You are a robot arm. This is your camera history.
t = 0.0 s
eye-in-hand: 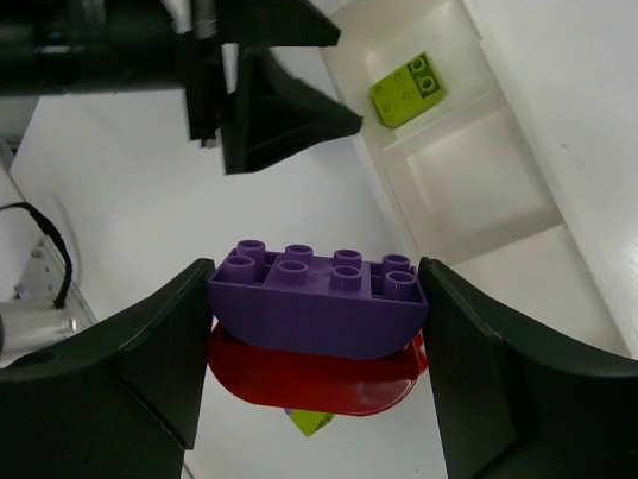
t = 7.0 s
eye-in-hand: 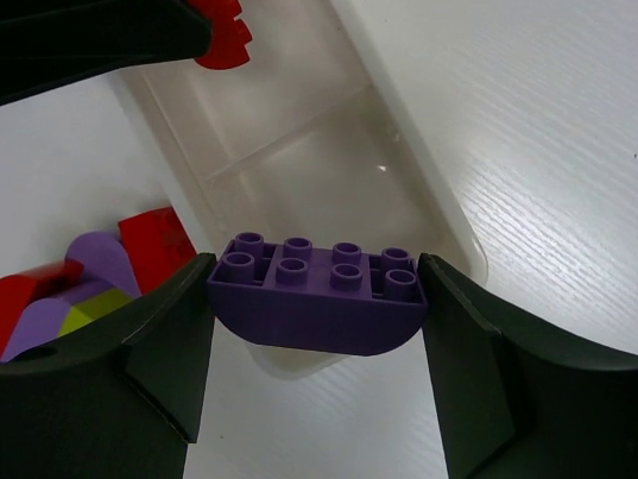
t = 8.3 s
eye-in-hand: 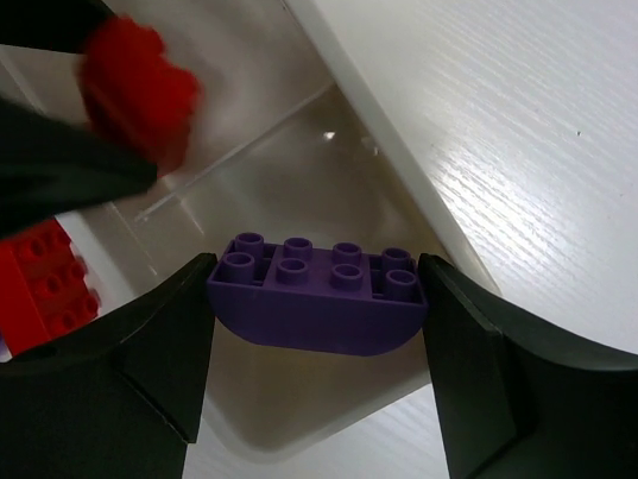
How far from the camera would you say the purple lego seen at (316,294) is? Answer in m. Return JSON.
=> {"value_m": 0.119}
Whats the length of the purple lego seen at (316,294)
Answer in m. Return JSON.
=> {"value_m": 0.057}
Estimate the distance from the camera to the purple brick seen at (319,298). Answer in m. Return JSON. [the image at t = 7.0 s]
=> {"value_m": 0.131}
